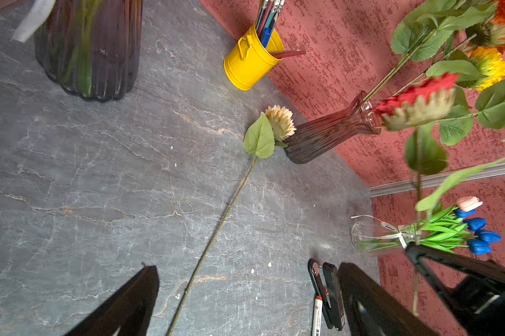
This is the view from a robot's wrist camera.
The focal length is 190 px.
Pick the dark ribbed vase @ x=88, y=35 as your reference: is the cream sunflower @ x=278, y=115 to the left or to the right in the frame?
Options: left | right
right
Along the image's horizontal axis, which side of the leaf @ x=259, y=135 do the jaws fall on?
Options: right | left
left
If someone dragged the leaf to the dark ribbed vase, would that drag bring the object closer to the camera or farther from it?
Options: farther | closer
closer
